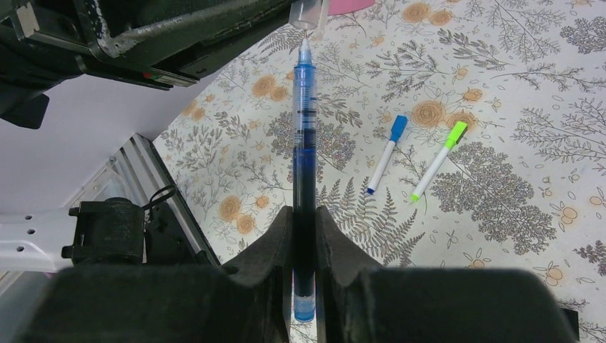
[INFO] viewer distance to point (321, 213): 0.13m
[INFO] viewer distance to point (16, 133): 0.52m
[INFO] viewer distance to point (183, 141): 0.57m
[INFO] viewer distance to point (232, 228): 0.44m
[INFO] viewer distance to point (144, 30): 0.11m
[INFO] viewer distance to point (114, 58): 0.11m
